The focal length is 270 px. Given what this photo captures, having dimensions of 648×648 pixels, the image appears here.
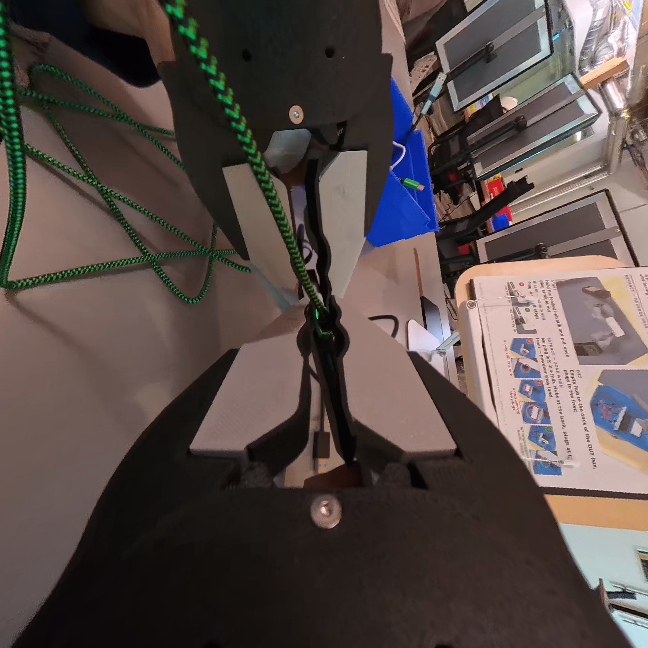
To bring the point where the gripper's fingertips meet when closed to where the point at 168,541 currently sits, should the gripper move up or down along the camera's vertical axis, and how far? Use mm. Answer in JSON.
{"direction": "down", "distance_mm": 51}

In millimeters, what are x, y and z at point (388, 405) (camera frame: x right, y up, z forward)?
(18, -22, 75)

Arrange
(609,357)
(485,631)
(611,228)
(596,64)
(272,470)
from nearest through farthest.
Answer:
(485,631) < (272,470) < (609,357) < (611,228) < (596,64)

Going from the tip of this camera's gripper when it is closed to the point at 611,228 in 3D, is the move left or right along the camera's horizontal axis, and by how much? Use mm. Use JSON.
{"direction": "right", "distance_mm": 710}

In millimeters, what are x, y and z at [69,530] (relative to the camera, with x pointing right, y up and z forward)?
(-128, -104, 137)

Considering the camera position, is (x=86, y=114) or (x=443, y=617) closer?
(x=443, y=617)

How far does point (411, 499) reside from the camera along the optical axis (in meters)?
0.051

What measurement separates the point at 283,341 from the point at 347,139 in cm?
9.4

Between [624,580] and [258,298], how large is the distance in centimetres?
738.8

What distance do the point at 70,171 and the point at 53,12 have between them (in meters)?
0.070

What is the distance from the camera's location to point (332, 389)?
118mm

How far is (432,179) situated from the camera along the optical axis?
8.920ft

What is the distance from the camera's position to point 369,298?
42.5 centimetres

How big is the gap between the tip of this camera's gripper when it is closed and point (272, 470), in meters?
0.098

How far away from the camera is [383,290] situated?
46.8 centimetres

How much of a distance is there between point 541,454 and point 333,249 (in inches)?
14.76

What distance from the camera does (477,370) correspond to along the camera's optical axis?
1.193 ft

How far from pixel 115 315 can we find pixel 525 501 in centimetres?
21.2

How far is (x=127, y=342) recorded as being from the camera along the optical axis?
174mm

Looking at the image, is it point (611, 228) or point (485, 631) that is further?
point (611, 228)

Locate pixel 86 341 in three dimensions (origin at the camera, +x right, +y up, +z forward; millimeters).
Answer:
(-138, -10, 158)

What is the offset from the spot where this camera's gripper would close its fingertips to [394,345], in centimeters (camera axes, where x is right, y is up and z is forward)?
(2.6, -2.2, -5.5)

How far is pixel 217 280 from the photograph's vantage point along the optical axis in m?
0.231

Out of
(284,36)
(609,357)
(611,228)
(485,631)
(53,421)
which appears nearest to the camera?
(485,631)

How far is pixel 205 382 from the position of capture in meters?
0.082

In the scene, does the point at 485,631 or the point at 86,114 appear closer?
the point at 485,631

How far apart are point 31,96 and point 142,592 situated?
0.842ft
